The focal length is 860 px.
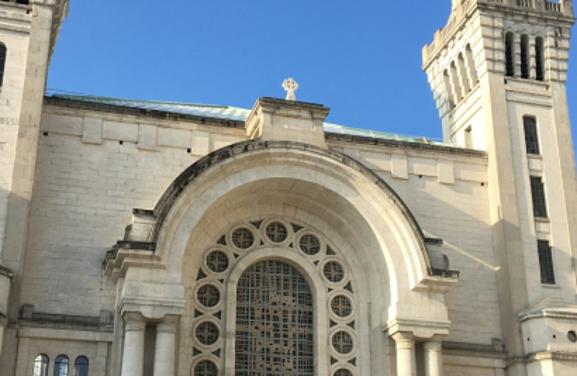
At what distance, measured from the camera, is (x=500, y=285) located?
34.2 metres

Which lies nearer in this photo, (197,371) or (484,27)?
(197,371)

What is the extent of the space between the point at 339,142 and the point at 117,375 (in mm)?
13301

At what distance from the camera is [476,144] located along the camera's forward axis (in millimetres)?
37935

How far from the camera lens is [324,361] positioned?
31.1m

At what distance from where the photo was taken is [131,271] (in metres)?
27.7

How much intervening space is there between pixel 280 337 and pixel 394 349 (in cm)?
412

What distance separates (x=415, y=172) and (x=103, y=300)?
13968 mm

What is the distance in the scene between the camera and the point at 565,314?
32.4m

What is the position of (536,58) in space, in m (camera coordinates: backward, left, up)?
(-38.99, -11.18, 5.83)

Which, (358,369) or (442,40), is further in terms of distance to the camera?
(442,40)

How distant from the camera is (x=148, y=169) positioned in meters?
32.2

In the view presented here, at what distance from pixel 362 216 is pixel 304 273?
10.2ft

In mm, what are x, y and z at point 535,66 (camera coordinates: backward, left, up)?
(-38767, -11056, 5418)

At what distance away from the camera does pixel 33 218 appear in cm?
2993

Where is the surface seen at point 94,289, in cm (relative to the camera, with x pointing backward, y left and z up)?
(-2961, 670, -351)

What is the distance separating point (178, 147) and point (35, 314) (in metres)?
8.40

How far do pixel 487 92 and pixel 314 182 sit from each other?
10.1 m

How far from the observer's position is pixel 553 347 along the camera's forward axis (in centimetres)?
3189

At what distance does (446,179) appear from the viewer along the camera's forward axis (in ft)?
117

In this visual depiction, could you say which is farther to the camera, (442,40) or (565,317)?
(442,40)
